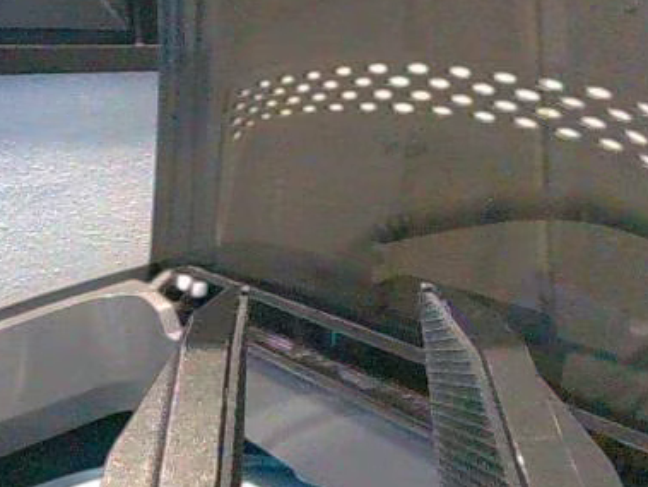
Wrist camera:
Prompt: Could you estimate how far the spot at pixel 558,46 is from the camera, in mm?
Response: Approximately 281mm.

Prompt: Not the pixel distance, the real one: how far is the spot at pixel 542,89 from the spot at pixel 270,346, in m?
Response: Approximately 0.216m.

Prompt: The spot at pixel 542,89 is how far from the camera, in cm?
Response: Approximately 29.0cm.

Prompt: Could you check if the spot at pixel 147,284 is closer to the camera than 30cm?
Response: No.

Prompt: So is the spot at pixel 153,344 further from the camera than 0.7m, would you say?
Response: No.

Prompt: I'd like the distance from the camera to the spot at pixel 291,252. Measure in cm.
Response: Approximately 41.9cm.

